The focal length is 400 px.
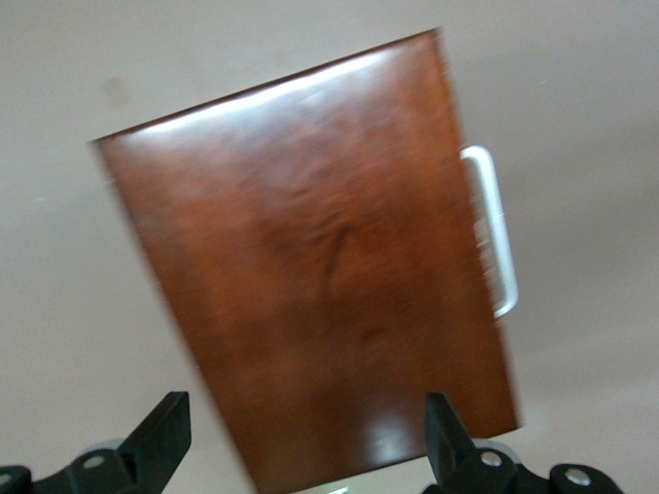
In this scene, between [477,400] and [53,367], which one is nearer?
[477,400]

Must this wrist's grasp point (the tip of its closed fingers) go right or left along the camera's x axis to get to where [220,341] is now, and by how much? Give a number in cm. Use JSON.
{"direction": "left", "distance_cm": 8.1}

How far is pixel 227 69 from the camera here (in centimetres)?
46.1

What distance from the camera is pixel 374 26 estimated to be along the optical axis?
1.492 ft

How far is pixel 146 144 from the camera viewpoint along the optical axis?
28.5 centimetres

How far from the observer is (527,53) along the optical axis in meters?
0.47

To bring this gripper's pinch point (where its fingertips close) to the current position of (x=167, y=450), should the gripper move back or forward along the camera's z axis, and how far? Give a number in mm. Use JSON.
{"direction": "back", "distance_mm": 33}

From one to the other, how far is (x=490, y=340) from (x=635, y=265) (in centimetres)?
35.7

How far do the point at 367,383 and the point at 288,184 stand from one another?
0.18 metres

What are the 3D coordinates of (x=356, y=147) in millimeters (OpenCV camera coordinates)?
(17, -75, 289)

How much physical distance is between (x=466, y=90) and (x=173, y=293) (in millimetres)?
399

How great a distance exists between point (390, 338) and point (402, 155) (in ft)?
0.48

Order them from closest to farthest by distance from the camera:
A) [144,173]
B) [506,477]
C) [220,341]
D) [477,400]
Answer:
[506,477] → [144,173] → [220,341] → [477,400]

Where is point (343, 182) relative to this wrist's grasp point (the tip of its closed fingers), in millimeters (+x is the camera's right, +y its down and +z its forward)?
(18, -113, 131)

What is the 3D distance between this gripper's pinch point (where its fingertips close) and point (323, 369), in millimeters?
176

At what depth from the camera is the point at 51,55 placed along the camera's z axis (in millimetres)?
451

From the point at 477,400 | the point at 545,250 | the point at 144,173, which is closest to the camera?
the point at 144,173

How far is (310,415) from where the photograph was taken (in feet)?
1.14

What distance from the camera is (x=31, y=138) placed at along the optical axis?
0.47 meters

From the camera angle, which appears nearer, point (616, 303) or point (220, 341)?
point (220, 341)

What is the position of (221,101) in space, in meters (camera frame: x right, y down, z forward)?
(-0.078, -0.106, 0.280)

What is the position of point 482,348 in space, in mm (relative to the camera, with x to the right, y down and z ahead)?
(127, 82, 337)

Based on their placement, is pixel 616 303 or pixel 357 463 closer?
pixel 357 463

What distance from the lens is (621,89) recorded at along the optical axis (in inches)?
18.85

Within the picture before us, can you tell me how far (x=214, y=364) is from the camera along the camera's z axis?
13.07 inches

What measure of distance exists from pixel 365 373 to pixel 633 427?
1.800 feet

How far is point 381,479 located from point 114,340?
458 mm
